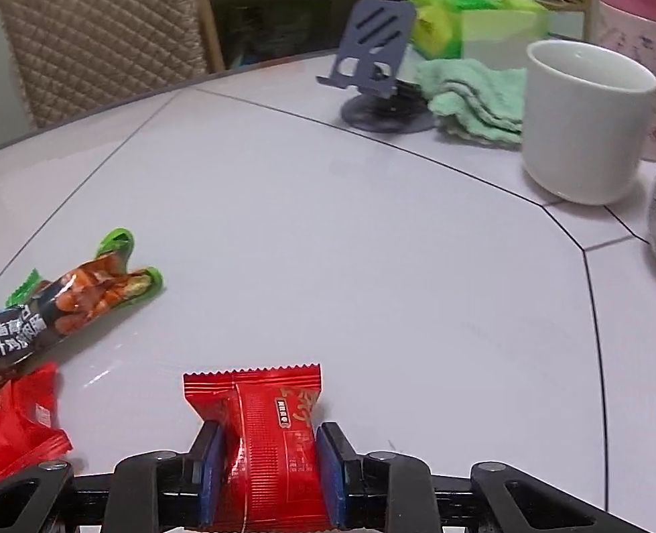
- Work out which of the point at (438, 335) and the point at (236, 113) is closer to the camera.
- The point at (438, 335)
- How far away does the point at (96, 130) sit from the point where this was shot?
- 0.462 m
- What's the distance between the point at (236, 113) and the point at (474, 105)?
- 0.212 m
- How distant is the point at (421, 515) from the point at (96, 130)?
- 0.498 m
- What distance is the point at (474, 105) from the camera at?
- 0.343 m
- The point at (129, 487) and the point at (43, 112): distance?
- 1.160 m
